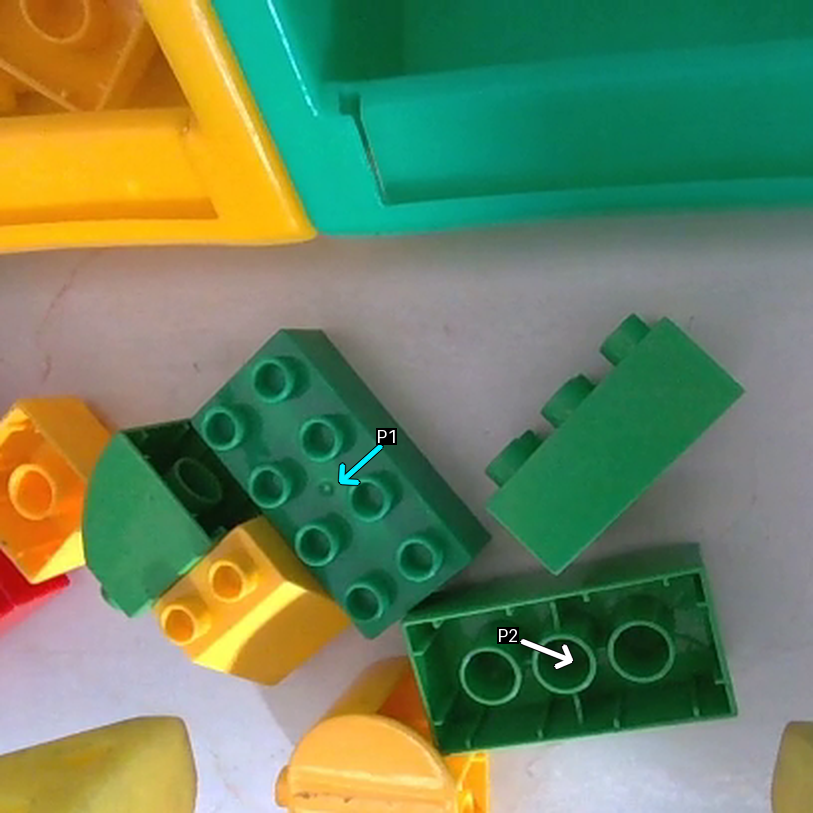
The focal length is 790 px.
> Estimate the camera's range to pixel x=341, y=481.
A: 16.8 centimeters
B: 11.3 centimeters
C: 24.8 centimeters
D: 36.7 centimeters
A: 16.8 centimeters
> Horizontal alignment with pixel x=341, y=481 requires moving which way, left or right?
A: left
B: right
A: left
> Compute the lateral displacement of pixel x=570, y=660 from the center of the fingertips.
Right 1.9 centimeters.
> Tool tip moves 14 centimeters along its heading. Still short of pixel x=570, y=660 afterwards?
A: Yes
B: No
B: No
